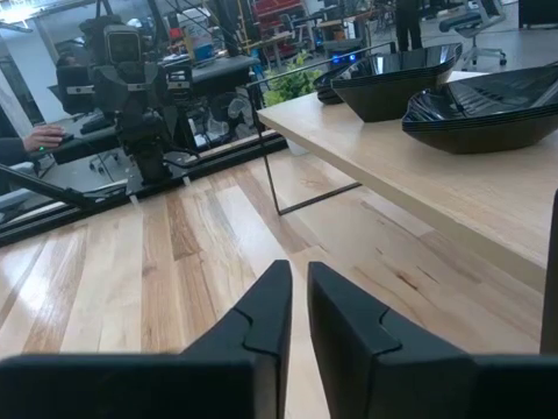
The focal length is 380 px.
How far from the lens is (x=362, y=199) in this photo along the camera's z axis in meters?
0.514

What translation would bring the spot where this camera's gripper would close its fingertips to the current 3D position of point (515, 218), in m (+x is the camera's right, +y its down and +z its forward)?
(0.090, -0.015, 0.045)

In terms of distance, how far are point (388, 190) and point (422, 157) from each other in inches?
1.59

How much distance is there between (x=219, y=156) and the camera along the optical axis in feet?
2.549

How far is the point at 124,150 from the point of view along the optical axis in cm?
68.4

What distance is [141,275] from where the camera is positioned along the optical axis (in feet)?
1.522

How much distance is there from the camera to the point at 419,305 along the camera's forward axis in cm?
32.3

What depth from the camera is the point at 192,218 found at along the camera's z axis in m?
0.584

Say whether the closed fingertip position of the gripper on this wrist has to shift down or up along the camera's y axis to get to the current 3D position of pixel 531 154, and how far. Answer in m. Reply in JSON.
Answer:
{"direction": "up", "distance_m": 0.048}

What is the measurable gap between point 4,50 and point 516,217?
441.0 centimetres

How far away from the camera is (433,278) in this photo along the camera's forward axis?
34.8 centimetres

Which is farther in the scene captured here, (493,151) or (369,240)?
(369,240)

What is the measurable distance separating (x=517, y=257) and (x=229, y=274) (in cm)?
32.7

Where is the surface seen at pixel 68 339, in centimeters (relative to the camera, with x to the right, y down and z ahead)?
(-22.2, 13.6, 38.0)

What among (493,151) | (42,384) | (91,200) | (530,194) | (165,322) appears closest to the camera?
(42,384)

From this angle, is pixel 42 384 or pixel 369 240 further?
pixel 369 240

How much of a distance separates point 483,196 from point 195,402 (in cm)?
17.4

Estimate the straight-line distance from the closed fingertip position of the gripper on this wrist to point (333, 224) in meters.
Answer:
0.367

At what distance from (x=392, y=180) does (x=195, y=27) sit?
1.429m

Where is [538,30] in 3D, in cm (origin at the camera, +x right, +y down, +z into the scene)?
(279.1, -192.0, 410.3)

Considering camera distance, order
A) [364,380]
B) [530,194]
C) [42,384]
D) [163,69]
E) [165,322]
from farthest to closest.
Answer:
[163,69] > [165,322] > [530,194] > [364,380] > [42,384]

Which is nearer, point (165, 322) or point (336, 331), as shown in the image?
point (336, 331)

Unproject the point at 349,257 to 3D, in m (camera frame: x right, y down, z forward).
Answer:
(0.075, 0.052, 0.404)

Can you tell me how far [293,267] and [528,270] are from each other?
0.946 feet

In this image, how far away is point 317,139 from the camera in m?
0.307

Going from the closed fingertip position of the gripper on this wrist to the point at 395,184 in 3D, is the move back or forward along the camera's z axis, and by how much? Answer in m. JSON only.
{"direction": "forward", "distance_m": 0.095}

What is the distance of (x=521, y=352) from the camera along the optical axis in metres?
0.265
